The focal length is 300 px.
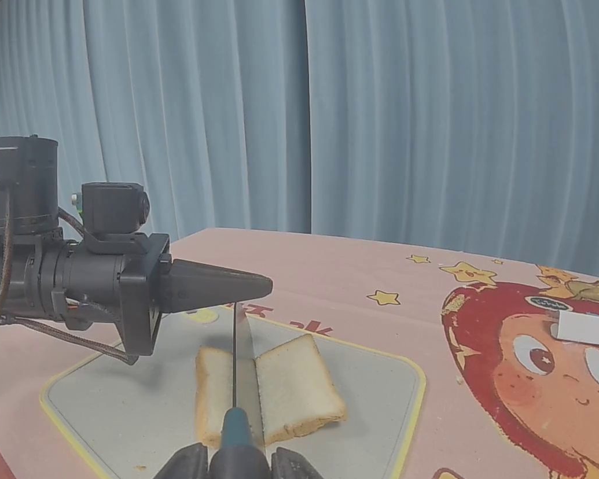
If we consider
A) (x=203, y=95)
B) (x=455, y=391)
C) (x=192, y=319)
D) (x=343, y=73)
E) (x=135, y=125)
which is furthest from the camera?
(x=135, y=125)

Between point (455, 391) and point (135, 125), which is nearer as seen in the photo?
point (455, 391)

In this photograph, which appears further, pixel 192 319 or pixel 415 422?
pixel 192 319

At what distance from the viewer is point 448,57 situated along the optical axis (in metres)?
0.820

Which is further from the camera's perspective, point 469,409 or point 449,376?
point 449,376

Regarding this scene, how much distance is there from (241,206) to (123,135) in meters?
0.779

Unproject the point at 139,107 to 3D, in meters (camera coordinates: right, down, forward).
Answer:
(-0.730, -0.665, 1.283)

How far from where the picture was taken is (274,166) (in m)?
1.119

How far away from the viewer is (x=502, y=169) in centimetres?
86.1

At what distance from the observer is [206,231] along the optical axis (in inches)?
26.08

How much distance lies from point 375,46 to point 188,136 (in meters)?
0.839

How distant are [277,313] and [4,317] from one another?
241 mm

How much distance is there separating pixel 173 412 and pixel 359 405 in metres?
0.126

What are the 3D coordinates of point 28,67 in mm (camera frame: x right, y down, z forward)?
(-1882, -1397, 1549)

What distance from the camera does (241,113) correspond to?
1.089m

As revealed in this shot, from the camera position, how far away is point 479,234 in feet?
3.084

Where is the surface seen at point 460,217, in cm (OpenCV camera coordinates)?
(52.3, -8.4, 95.0)

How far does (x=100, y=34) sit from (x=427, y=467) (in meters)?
1.978

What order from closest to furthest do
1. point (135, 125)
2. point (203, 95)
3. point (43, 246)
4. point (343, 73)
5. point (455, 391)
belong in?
point (43, 246)
point (455, 391)
point (343, 73)
point (203, 95)
point (135, 125)

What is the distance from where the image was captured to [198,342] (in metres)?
0.246

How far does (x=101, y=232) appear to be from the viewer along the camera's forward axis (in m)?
0.158

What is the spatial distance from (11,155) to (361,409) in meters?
0.265

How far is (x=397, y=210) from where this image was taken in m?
1.034
